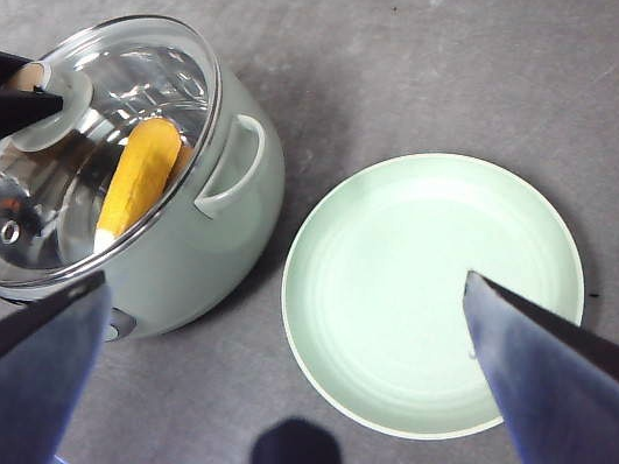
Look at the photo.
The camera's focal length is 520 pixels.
How far away along the pointing direction is the corn seen at (140, 176) from the gripper fingertips? (Unit: cm) Roughly is fine. Say it as you would aloud.
twenty-eight centimetres
quick check: the corn seen at (140, 176) left or right of the tool tip
left
